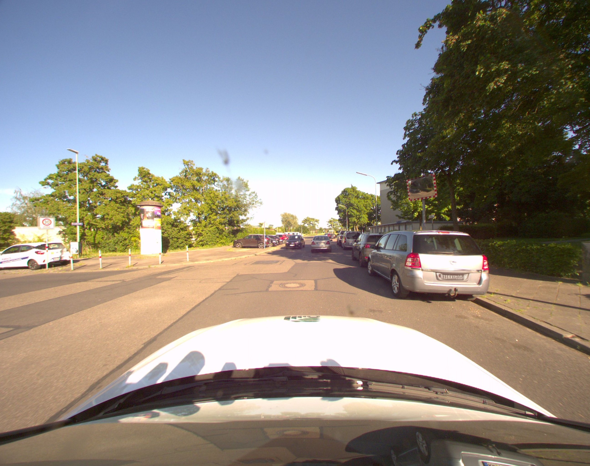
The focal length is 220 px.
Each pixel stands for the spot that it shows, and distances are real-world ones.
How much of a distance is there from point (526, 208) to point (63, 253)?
51.6 meters

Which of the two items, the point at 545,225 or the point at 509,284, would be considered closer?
the point at 509,284

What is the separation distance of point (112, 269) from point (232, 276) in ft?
25.5

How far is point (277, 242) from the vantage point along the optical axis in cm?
2889

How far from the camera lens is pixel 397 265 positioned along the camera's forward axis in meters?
5.02

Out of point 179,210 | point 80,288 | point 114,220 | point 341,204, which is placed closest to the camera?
point 80,288

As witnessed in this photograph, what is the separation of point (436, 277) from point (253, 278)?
5.49m

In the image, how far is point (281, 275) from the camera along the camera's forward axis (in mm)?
8243

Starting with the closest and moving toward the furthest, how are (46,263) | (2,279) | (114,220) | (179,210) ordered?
(2,279), (46,263), (114,220), (179,210)

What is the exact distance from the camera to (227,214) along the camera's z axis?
2953cm

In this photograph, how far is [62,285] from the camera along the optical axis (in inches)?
303

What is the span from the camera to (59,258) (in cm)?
1320

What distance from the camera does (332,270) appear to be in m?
8.94

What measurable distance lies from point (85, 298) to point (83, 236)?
812 inches

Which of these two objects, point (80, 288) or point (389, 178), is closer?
point (80, 288)

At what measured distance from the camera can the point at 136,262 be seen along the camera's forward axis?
44.6ft

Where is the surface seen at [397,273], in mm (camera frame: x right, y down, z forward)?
(2291, 963, 5154)

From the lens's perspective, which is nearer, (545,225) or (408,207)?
(408,207)

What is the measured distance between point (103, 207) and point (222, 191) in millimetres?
15275

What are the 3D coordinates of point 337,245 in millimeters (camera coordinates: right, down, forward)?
(4836, 1693, 27640)

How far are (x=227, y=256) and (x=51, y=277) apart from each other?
8.64m

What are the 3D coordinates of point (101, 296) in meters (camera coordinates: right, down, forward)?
(-5.46, 1.76, 6.10)

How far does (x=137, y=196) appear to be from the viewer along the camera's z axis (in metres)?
21.9
